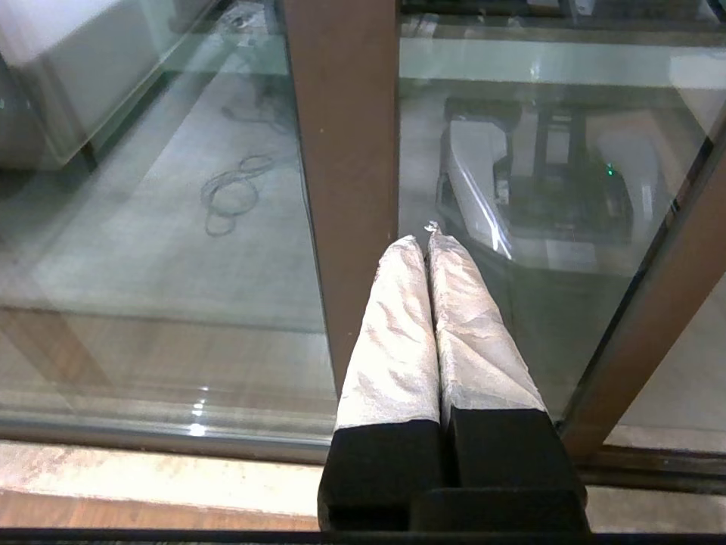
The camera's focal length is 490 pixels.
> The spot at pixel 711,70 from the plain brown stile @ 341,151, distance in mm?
About 315mm.
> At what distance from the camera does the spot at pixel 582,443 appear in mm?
About 900mm.
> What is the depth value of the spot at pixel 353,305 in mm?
About 545mm.
